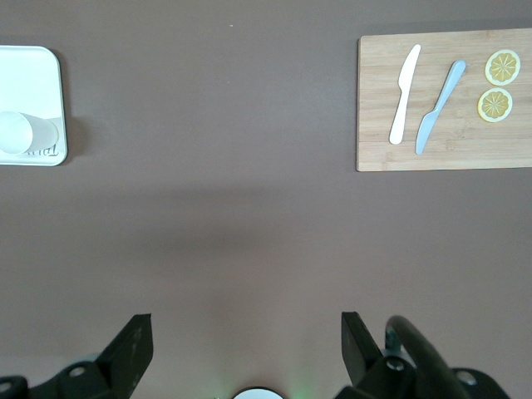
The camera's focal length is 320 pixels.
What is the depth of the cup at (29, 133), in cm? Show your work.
Physical size ≈ 6.4 cm
Edge pixels: (29, 115), (29, 151)
Size in the image = 151 − 115 = 36 px
Depth = focal length × physical size / size in the image = 320 × 6.4 / 36 = 56.9 cm
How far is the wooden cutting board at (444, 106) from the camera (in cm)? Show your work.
Physical size ≈ 24.0 cm
Edge pixels: (443, 32), (445, 168)
Size in the image = √((445 − 443)² + (168 − 32)²) = 136 px
Depth = focal length × physical size / size in the image = 320 × 24.0 / 136 = 56.5 cm
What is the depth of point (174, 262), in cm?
66.5
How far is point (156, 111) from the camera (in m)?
0.61
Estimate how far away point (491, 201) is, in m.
0.62
